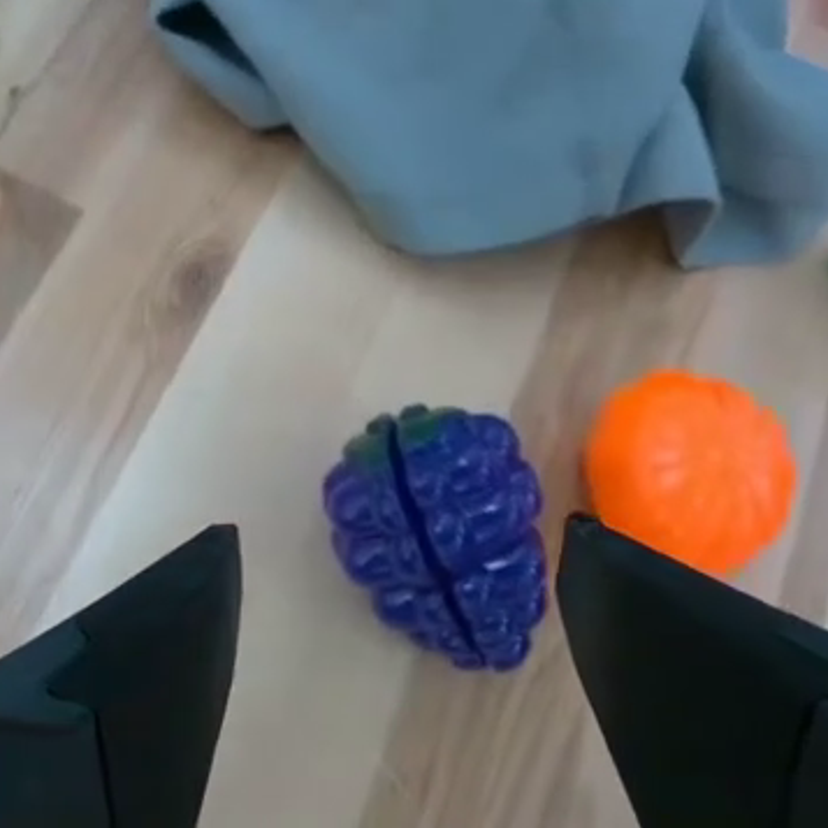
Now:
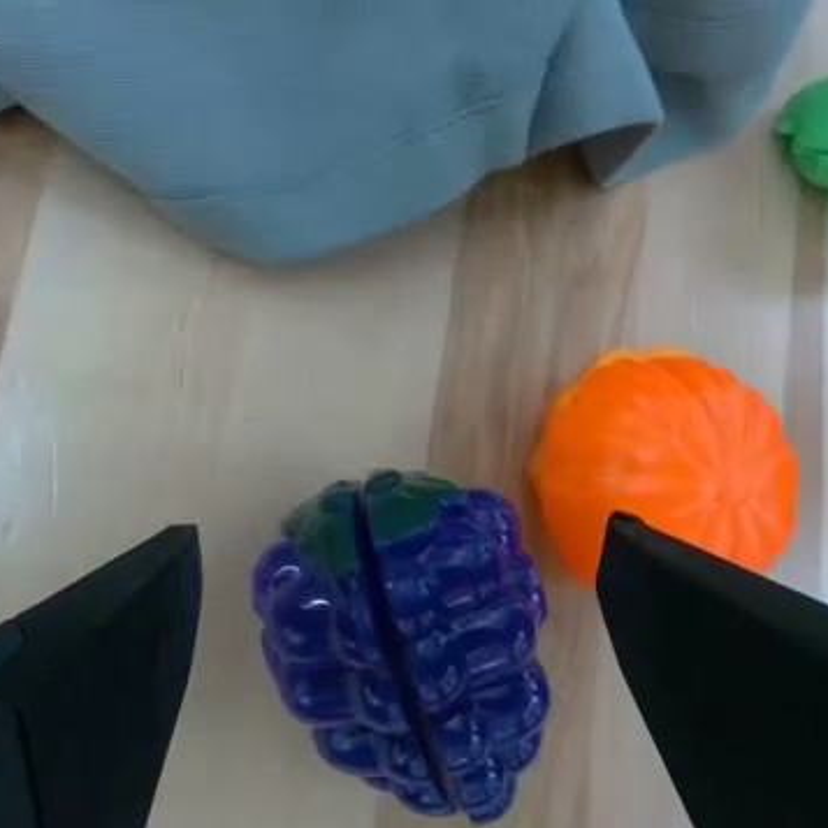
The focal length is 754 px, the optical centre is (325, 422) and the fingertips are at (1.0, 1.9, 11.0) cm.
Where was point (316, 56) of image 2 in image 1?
[485, 121]
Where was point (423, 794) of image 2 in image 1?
[452, 638]
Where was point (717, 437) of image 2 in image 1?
[729, 430]
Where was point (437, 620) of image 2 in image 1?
[450, 504]
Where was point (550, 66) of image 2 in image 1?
[642, 147]
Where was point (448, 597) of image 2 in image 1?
[457, 487]
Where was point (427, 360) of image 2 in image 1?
[520, 356]
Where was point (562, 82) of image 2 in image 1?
[648, 160]
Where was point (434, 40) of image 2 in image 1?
[566, 119]
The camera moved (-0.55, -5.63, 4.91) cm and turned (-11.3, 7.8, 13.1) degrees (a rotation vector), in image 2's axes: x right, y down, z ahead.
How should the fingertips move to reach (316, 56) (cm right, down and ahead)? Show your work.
Match in image 1: (485, 121)
Lens distortion: small
Without the rotation = (485, 121) rotated by (11.3, -7.8, -13.1) degrees = (296, -82)
Disparity in y = -82 - 56 = -138 px
Pixels from centre = -82 - 422 = -504 px
Depth = (focal length × move down - pixels from centre × move ahead) / disparity = (754 × (-5.63) - (-504) × 4.91) / (-138) = (-4245.02 - (-2474.64)) / (-138) = -1770.38 / (-138) = 12.8 cm
Right of the camera = (x - centre x) × depth / focal length = (316 - 325) × 12.8 / 754 = -0.2 cm
Down from the camera = (y - centre y) × depth / focal length = (56 - 422) × 12.8 / 754 = -6.2 cm
From the fingertips = (right, down, depth) - fingertips = (-0.2, -6.2, 12.8) - (1.0, 1.9, 11.0) = (-1.2, -8.1, 1.8) cm
Between the fingers? no
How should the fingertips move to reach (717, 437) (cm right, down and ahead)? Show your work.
Match in image 1: (729, 430)
Lens distortion: small
Without the rotation = (729, 430) rotated by (11.3, -7.8, -13.1) degrees = (590, 206)
Disparity in y = 206 - 437 = -231 px
Pixels from centre = 206 - 422 = -216 px
Depth = (focal length × move down - pixels from centre × move ahead) / disparity = (754 × (-5.63) - (-216) × 4.91) / (-231) = (-4245.02 - (-1060.56)) / (-231) = -3184.46 / (-231) = 13.8 cm
Right of the camera = (x - centre x) × depth / focal length = (717 - 325) × 13.8 / 754 = 7.2 cm
Down from the camera = (y - centre y) × depth / focal length = (437 - 422) × 13.8 / 754 = 0.3 cm
From the fingertips = (right, down, depth) - fingertips = (7.2, 0.3, 13.8) - (1.0, 1.9, 11.0) = (6.2, -1.6, 2.8) cm
Between the fingers? no
